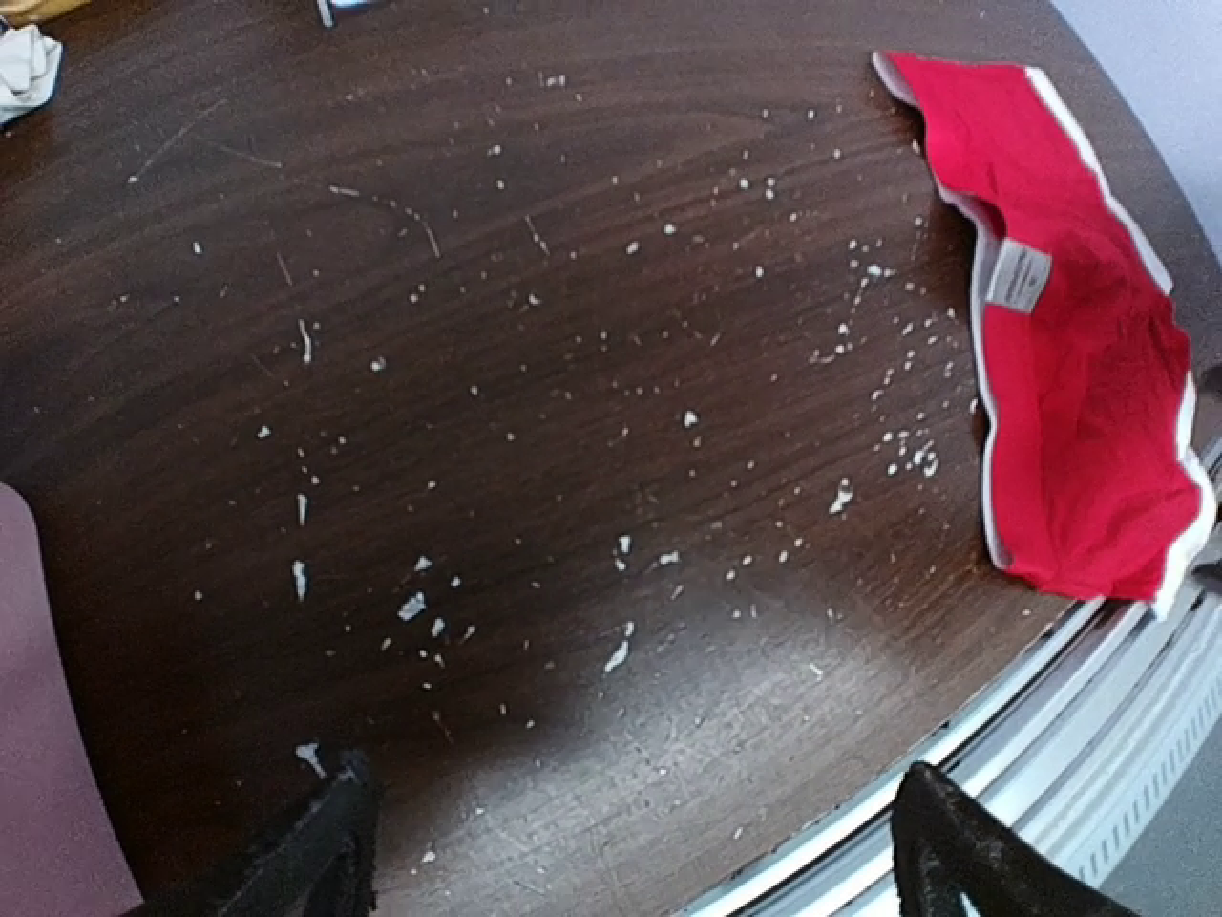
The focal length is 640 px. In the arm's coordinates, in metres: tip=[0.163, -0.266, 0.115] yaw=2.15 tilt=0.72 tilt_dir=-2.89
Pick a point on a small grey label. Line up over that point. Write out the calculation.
Small grey label: at (1024, 268)
Where the gripper would land: (547, 719)
Error right in the picture ≈ 0.214 m
Error up in the picture ≈ 0.188 m
Picture right, in the arm's axes = (cos(yaw), sin(yaw)) = (cos(2.15), sin(2.15)) = (-0.547, 0.837)
Picture up, in the arm's axes = (-sin(yaw), cos(yaw)) = (-0.837, -0.547)
Move = error right × picture right + error up × picture up = 0.214 × (-0.547, 0.837) + 0.188 × (-0.837, -0.547) = (-0.274, 0.076) m
New position = tip + move = (0.163, -0.266) + (-0.274, 0.076) = (-0.111, -0.190) m
Length of the move = √((-0.274)² + 0.076²) = 0.284 m
Lined up already (within 0.02 m)? 0.284 ≥ 0.02, so no
